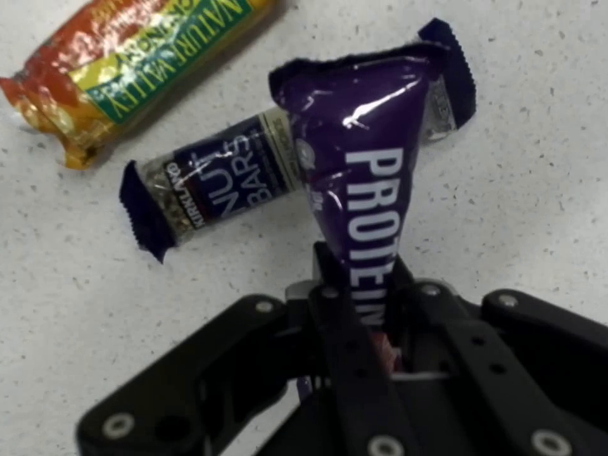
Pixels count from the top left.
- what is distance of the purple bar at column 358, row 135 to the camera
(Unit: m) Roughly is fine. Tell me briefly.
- The range from the camera to the purple bar at column 358, row 135 is 0.12 meters.
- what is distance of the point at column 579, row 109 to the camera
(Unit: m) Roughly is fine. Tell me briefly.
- The range from the camera to the point at column 579, row 109 is 0.22 meters.
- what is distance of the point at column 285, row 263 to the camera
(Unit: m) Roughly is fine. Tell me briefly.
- The range from the camera to the point at column 285, row 263 is 0.23 meters.
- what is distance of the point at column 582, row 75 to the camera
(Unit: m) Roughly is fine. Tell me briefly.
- The range from the camera to the point at column 582, row 75 is 0.21 meters.
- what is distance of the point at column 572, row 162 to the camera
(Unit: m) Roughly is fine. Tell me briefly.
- The range from the camera to the point at column 572, row 162 is 0.23 meters.
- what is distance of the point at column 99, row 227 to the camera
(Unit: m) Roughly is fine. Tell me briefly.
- The range from the camera to the point at column 99, row 227 is 0.21 meters.
